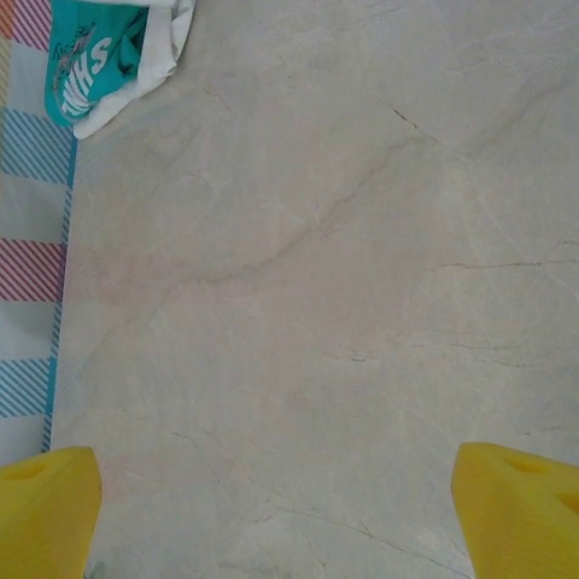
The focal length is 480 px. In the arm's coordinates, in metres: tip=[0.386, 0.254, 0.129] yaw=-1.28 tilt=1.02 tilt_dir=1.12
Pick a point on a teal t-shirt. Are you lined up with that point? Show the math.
Teal t-shirt: pixel (89, 63)
Going straight down, the gripper lands at: (526, 420)
Error right in the picture ≈ -0.325 m
Error up in the picture ≈ 0.289 m
Picture right, in the arm's axes = (cos(yaw), sin(yaw)) = (cos(-1.28), sin(-1.28)) = (0.287, -0.958)
Picture up, in the arm's axes = (-sin(yaw), cos(yaw)) = (0.958, 0.287)
Move = error right * picture right + error up * picture up = -0.325 * (0.287, -0.958) + 0.289 * (0.958, 0.287) = (0.184, 0.394) m
Goal = tip + move = (0.386, 0.254) + (0.184, 0.394) = (0.570, 0.648) m
Distance to move = sqrt(0.184^2 + 0.394^2) = 0.435 m
Lined up (within 0.02 m)? 0.435 >= 0.02, so no
